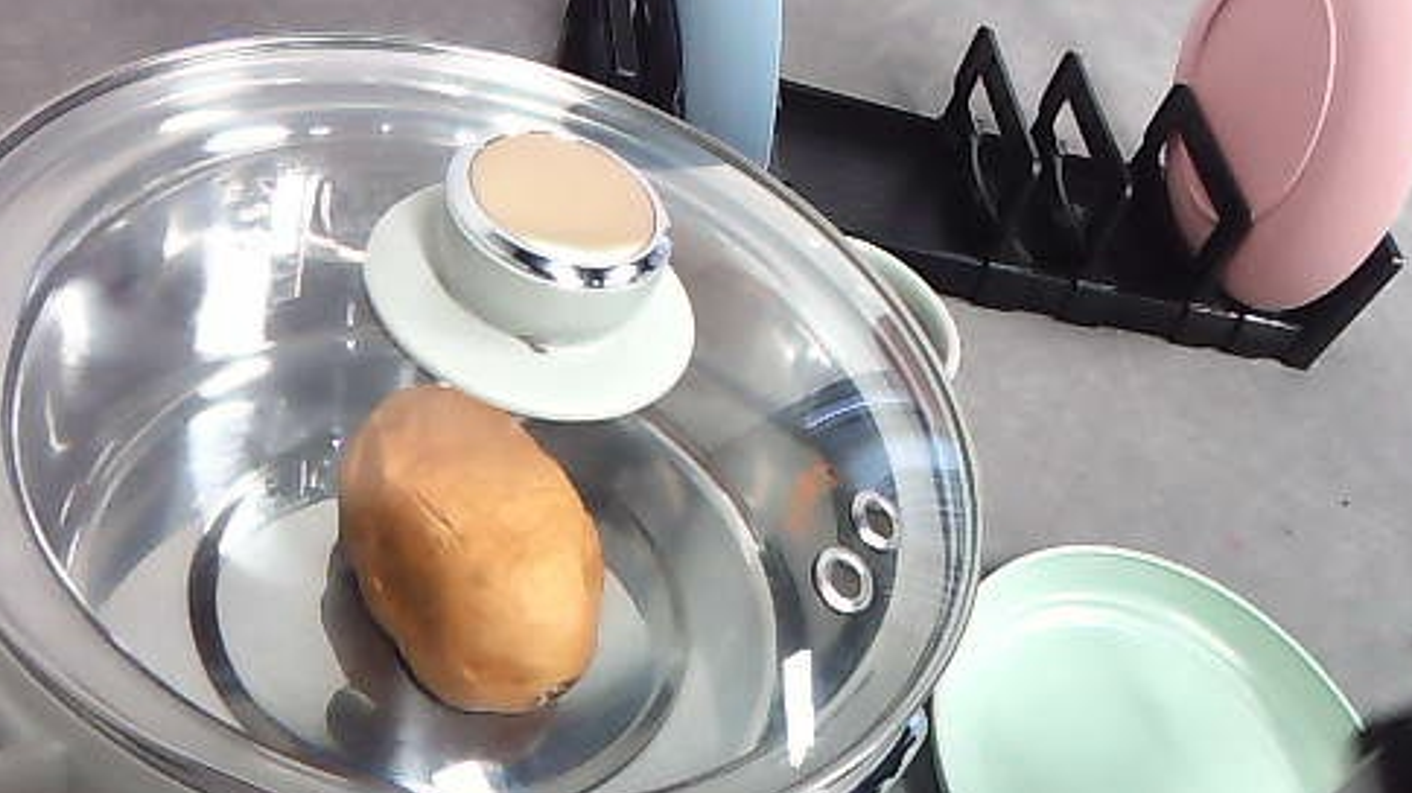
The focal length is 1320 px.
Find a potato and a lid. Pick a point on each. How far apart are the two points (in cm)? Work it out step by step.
Potato: pixel (465, 526), depth ≈ 33.2 cm
Lid: pixel (153, 351), depth ≈ 33.9 cm
Offset in the image plane ≈ 9.3 cm
Depth offset = 33.9 - 33.2 = 0.7 cm
Straight-line distance = sqrt(offset in the image plane^2 + depth offset^2) = sqrt(9.3^2 + 0.7^2) = 9.3 cm
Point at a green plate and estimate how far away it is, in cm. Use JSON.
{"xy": [1145, 744], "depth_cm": 52.3}
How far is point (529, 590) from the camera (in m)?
0.332
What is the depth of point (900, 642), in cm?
33.1
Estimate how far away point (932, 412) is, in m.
0.376
